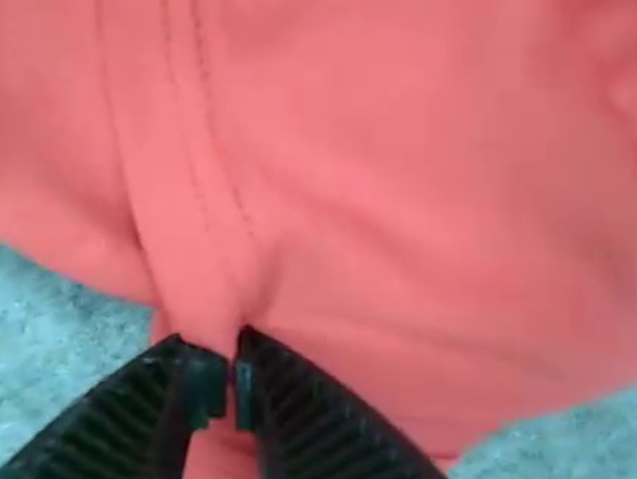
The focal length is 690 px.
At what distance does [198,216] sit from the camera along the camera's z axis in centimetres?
12.9

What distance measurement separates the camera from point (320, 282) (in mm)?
137

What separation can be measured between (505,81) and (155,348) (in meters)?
0.082

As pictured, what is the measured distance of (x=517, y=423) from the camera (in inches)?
6.59

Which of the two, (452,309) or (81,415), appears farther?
(452,309)

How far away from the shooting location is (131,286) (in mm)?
129

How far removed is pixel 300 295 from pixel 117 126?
48 millimetres

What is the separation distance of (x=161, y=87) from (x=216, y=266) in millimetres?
35

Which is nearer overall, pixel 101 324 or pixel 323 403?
pixel 323 403

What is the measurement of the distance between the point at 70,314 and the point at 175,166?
0.039 metres

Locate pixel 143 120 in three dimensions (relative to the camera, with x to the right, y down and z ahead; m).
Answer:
(-0.032, -0.022, 0.124)

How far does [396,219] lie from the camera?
0.449 feet

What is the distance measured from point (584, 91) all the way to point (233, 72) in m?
0.068

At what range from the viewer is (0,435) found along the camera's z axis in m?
0.144

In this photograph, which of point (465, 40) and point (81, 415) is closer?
point (81, 415)

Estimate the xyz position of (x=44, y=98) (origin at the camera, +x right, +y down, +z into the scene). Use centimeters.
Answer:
(-4.9, -2.5, 12.1)

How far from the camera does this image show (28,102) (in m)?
0.120

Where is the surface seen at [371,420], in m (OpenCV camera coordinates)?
(0.008, 0.028, 0.105)

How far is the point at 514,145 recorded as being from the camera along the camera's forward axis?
0.452 feet

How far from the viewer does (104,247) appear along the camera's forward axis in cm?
12.7
